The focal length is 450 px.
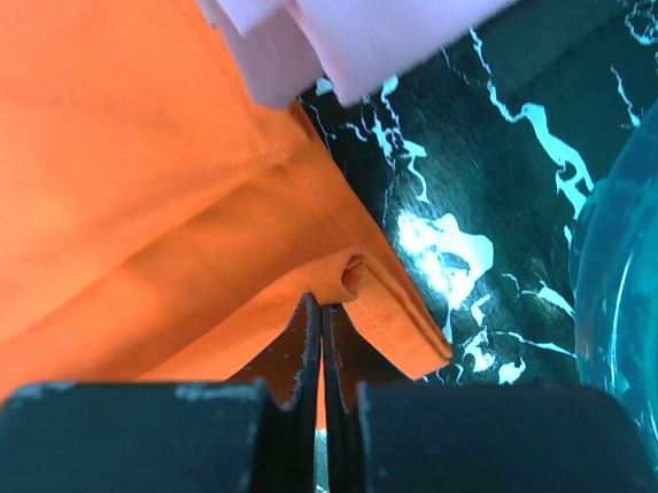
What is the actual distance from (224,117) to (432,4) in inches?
4.66

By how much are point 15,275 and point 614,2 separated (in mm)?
270

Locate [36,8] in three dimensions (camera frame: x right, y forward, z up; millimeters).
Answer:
(-114, 172, 93)

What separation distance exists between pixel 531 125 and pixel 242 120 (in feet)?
0.369

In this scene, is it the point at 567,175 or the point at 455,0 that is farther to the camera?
the point at 567,175

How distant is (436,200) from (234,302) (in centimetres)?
9.6

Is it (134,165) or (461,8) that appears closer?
(461,8)

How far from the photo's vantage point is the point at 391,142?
17.8cm

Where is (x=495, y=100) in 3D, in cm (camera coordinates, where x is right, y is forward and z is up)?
(6.4, 17.2, 5.6)

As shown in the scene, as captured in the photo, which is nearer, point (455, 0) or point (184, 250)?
point (455, 0)

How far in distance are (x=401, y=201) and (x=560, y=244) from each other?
0.068 meters

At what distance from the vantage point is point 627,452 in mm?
31

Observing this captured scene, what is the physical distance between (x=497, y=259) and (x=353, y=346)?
11.0cm

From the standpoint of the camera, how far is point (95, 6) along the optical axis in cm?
17.0

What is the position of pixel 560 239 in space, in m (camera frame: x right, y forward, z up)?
(0.095, 0.183, 0.003)

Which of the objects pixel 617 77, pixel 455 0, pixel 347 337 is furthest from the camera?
pixel 617 77

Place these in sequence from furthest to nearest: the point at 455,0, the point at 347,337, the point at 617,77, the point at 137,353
the point at 137,353 > the point at 617,77 > the point at 347,337 > the point at 455,0

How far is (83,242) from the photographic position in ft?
0.644

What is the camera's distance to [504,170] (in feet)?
0.584

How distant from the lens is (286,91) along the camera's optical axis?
4.65 inches

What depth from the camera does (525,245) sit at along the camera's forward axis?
0.185 metres

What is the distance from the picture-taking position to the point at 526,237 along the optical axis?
0.184m

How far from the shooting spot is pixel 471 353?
0.648ft
